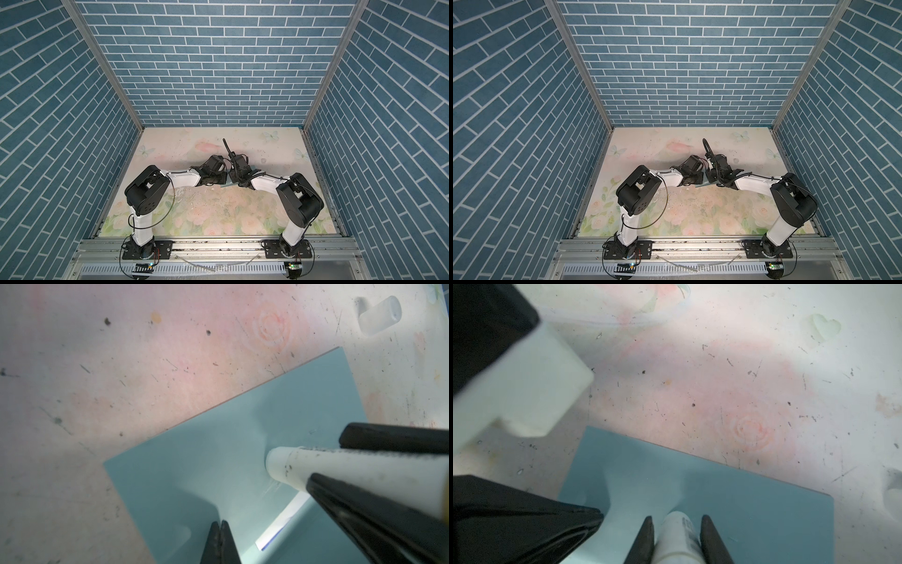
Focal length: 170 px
Which object, the envelope @ (757, 517) or the white glue stick @ (678, 542), has more distance to the camera?
the envelope
Is the surface at (655, 292) or is the surface at (841, 455) the farther one from the camera?
the surface at (655, 292)
How far is the surface at (477, 464) from me, looking through this camera in mm?
approx. 136 mm
Along the viewing direction, how far away is the surface at (499, 513) in mm?
approx. 74 mm
the depth at the surface at (757, 333) in mm?
approx. 195 mm
Does the surface at (603, 387) fall at a range of less than 400 mm from the camera?
yep
